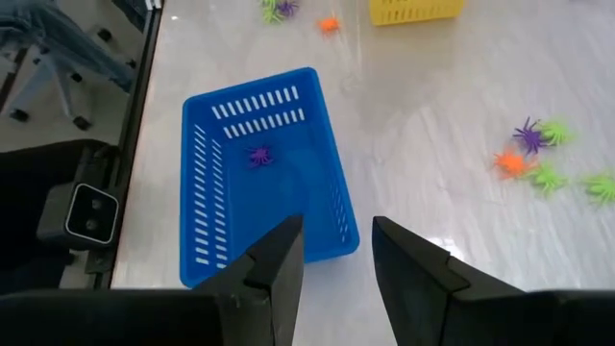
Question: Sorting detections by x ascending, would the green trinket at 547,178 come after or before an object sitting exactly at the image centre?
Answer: After.

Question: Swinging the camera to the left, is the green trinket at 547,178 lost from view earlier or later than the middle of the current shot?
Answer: Earlier.

